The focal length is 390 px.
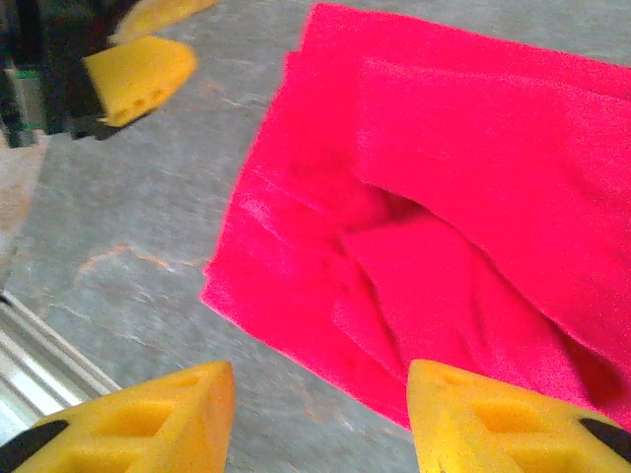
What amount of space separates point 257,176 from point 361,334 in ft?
0.414

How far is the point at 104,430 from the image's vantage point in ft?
0.212

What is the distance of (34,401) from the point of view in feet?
1.253

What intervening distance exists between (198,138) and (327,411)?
0.227 metres

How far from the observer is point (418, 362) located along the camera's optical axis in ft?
0.287

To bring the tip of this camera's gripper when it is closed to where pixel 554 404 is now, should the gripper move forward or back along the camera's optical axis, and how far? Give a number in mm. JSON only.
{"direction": "back", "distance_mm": 25}

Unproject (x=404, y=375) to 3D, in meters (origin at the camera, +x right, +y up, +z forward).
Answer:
(0.049, -0.082, 0.221)

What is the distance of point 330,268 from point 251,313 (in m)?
0.070

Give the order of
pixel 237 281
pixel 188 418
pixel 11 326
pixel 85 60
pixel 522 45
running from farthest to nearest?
pixel 11 326, pixel 237 281, pixel 522 45, pixel 85 60, pixel 188 418

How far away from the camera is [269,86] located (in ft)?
0.925

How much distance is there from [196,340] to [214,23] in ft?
0.827

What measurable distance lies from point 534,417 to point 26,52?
0.183 m

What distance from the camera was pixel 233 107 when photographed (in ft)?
0.965

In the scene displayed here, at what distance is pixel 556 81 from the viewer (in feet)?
0.679

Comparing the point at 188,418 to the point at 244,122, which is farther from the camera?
the point at 244,122

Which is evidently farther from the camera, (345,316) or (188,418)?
(345,316)

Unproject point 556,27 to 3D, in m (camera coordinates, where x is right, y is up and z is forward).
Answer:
(0.132, 0.115, 0.212)

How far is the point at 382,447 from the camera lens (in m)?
0.251

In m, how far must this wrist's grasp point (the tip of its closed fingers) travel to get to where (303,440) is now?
0.212

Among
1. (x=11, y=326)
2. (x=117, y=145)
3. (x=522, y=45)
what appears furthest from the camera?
(x=11, y=326)

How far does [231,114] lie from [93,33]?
160 mm

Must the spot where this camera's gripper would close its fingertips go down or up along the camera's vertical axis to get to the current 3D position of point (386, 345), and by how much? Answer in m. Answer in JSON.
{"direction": "down", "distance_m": 0.030}

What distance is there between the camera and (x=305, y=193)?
248mm

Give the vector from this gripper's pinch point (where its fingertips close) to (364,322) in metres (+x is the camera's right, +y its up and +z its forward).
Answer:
(0.027, -0.019, 0.139)

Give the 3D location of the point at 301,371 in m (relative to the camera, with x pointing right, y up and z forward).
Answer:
(-0.013, -0.098, 0.273)

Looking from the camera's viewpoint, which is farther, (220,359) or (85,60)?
(220,359)

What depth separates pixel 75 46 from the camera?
13.6cm
